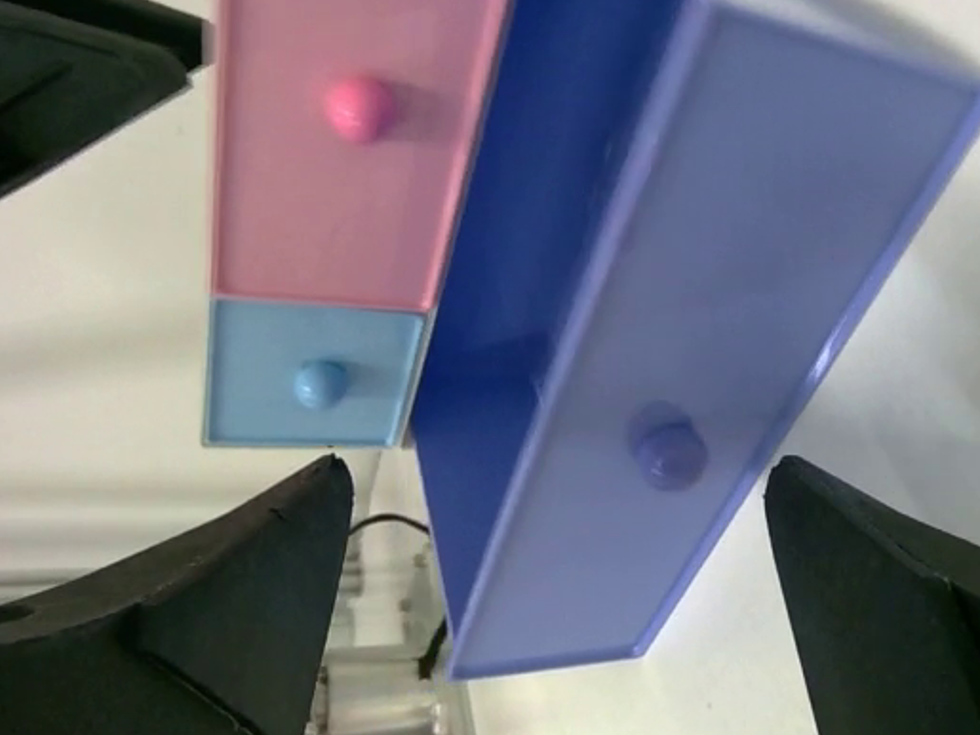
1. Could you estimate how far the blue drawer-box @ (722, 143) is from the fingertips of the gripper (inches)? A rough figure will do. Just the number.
3
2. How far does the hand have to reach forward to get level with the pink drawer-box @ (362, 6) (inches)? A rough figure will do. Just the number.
6
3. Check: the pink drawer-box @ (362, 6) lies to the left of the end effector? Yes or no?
Yes
